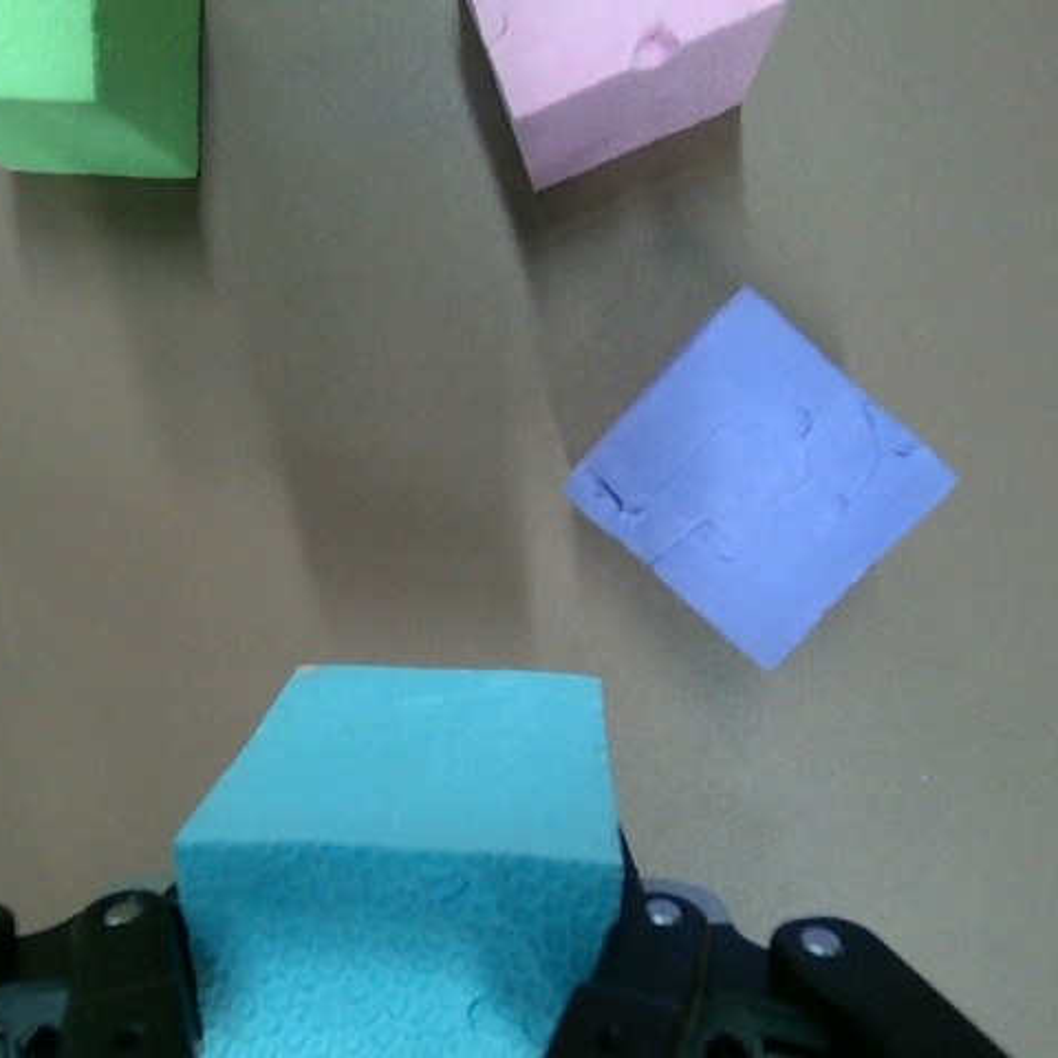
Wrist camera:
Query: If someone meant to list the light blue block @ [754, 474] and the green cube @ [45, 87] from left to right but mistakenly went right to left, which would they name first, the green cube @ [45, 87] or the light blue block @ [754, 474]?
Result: the light blue block
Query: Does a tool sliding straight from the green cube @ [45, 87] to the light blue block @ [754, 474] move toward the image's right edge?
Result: yes
